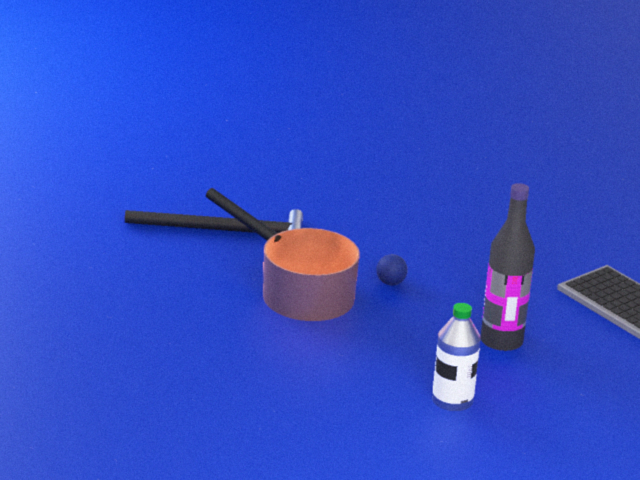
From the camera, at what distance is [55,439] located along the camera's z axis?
130.69 inches

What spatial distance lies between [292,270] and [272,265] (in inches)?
5.91

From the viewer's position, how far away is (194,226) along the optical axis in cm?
393.9

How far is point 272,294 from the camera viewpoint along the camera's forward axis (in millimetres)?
3693

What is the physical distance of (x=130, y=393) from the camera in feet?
11.311

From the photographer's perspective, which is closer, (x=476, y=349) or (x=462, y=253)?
(x=476, y=349)

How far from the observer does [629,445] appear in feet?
11.163

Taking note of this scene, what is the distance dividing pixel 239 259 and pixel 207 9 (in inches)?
46.25

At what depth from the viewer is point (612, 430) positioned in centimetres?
343.8

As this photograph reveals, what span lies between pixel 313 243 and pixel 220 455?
0.607 metres

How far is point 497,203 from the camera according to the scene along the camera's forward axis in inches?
161.99

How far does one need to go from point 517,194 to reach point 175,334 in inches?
25.12

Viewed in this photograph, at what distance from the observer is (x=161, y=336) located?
3608 millimetres

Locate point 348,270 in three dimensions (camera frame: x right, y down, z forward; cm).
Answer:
(5.0, 5.3, 366.4)

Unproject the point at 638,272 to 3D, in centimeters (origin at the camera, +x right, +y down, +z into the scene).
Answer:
(59.5, 6.1, 390.7)

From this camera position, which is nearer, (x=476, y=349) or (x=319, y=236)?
(x=476, y=349)

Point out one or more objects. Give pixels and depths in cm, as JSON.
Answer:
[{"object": "bottle", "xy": [509, 278], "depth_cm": 356.5}, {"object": "pot", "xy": [304, 259], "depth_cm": 380.8}]

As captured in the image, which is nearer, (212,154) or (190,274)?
(190,274)
